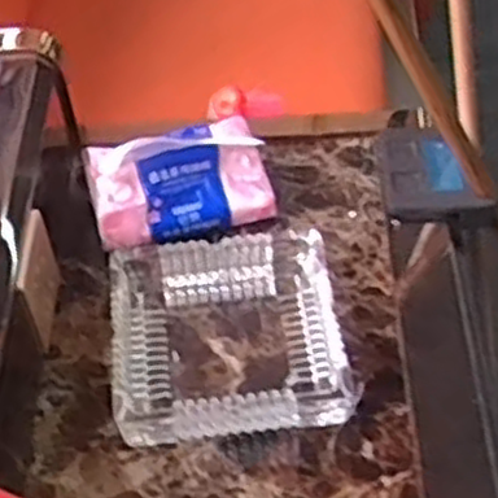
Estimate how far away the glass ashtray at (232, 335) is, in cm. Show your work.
Edge pixels: (109, 384), (360, 384)
Actual size ≈ 19.3 cm
Size in the image = 360 − 109 = 251 px
Focal length ≈ 930 px
Distance = focal length × actual size / size in the image = 930 × 19.3 / 251 = 71.5 cm
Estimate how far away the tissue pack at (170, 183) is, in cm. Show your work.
Edge pixels: (93, 204), (266, 166)
Actual size ≈ 15.0 cm
Size in the image = √((266 − 93)² + (204 − 166)²) = 177 px
Distance = focal length × actual size / size in the image = 930 × 15.0 / 177 = 78.8 cm
